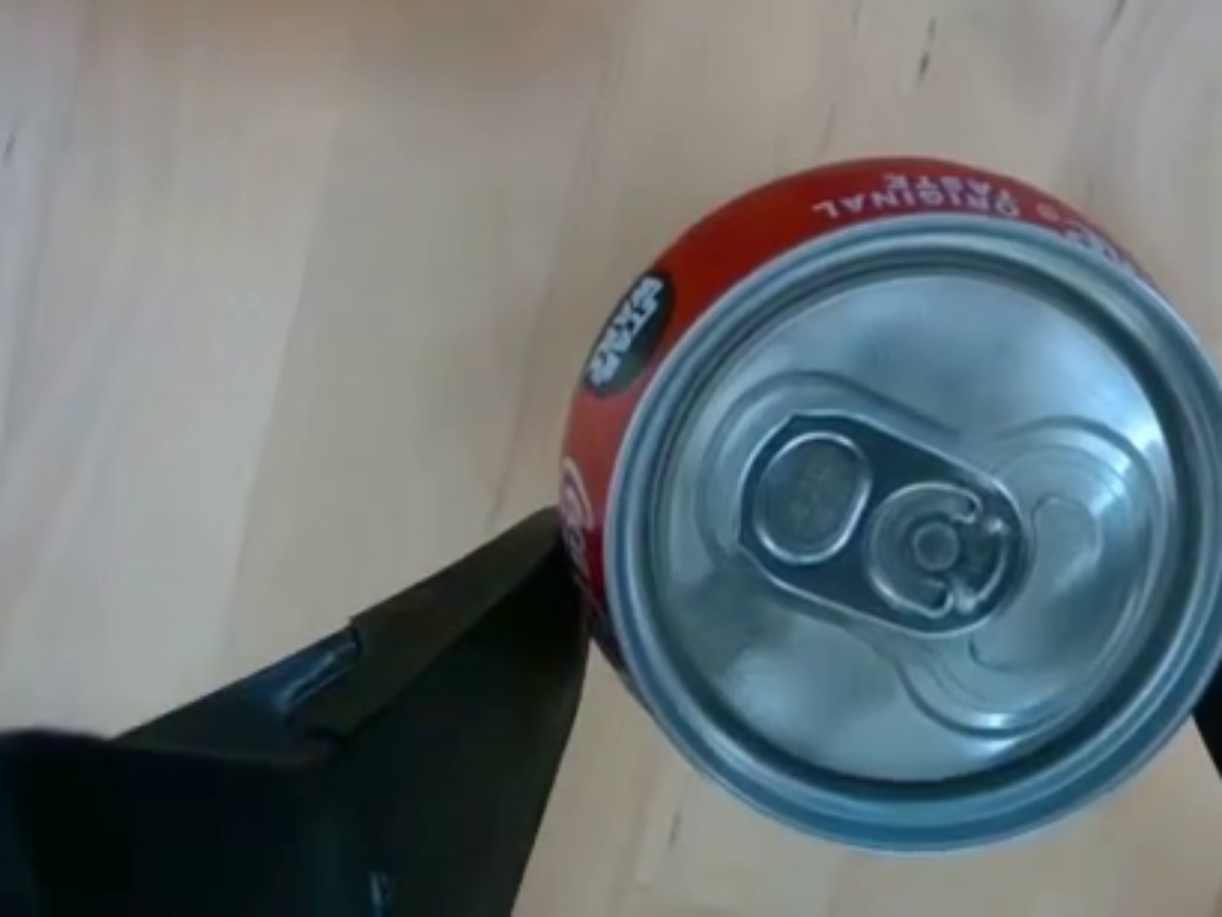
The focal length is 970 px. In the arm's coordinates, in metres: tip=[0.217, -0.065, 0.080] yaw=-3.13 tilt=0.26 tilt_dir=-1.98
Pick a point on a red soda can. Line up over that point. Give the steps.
Red soda can: at (915, 545)
Spot straight below the gripper: (848, 557)
Error right in the picture ≈ 0.001 m
Error up in the picture ≈ 0.008 m
Picture right, in the arm's axes = (cos(yaw), sin(yaw)) = (cos(-3.13), sin(-3.13)) = (-1.000, -0.012)
Picture up, in the arm's axes = (-sin(yaw), cos(yaw)) = (0.012, -1.000)
Move = error right * picture right + error up * picture up = 0.001 * (-1.000, -0.012) + 0.008 * (0.012, -1.000) = (-0.001, -0.008) m
Target = tip + move = (0.217, -0.065) + (-0.001, -0.008) = (0.216, -0.073) m
Length of the move = sqrt((-0.001)^2 + (-0.008)^2) = 0.008 m
Lined up to begin with (within 0.02 m)? 0.008 < 0.02, so yes
